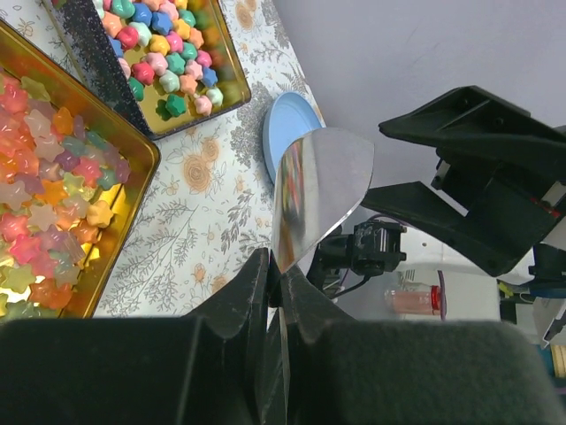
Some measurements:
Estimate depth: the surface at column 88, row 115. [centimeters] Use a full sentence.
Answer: The surface at column 88, row 115 appears at a camera distance of 28.4 cm.
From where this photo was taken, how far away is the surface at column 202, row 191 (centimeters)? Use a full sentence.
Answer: Measured from the camera, the surface at column 202, row 191 is 41.8 cm away.
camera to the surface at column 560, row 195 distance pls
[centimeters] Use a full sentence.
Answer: The camera is separated from the surface at column 560, row 195 by 22.6 cm.
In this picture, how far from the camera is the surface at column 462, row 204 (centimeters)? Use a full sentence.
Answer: The surface at column 462, row 204 lies at roughly 29.2 cm from the camera.
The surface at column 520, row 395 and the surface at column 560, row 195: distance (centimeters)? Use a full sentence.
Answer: The segment joining the surface at column 520, row 395 and the surface at column 560, row 195 has a length of 26.0 cm.
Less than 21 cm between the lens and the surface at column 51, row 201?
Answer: No
